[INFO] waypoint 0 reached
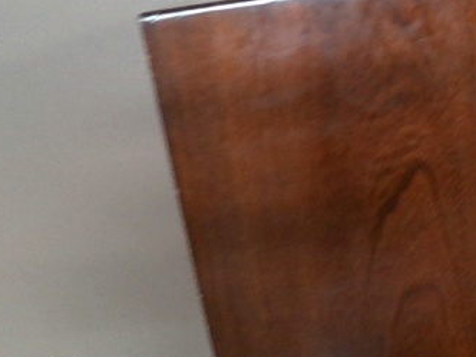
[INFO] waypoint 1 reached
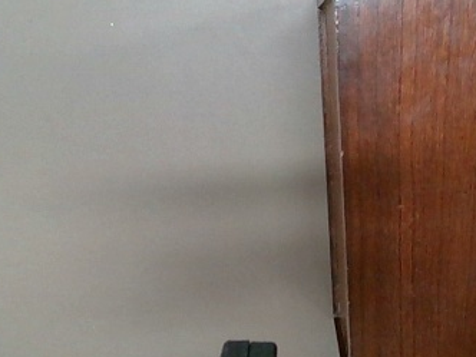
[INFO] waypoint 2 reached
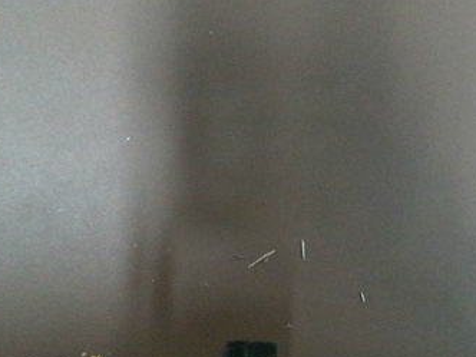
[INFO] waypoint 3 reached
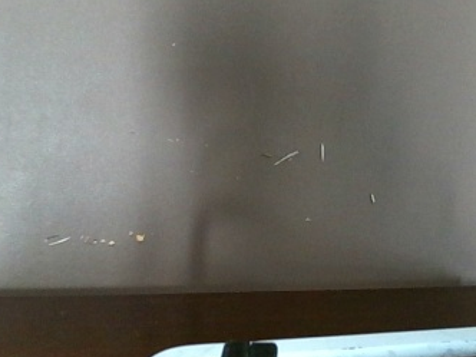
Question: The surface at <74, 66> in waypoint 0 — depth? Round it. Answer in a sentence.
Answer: The surface at <74, 66> in waypoint 0 sits about 56 cm away.

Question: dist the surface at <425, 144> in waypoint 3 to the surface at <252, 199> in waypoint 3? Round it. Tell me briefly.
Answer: Around 12 cm, point to point.

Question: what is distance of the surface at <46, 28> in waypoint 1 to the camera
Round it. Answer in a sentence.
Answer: I'd say 56 cm.

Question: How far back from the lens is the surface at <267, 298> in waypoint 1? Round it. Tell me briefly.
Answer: Roughly 61 cm.

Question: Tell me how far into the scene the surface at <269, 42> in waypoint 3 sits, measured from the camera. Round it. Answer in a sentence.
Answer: It's about 33 cm away.

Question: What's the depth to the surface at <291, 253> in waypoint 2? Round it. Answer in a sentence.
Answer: I'd estimate 31 cm.

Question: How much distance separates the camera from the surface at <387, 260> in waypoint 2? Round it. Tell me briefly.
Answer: 32 cm or so.

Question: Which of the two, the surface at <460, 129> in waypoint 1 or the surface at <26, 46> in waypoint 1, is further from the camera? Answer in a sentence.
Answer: The surface at <26, 46> in waypoint 1 is more distant.

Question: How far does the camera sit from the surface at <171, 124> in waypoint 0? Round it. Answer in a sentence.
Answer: The depth is 35 cm.

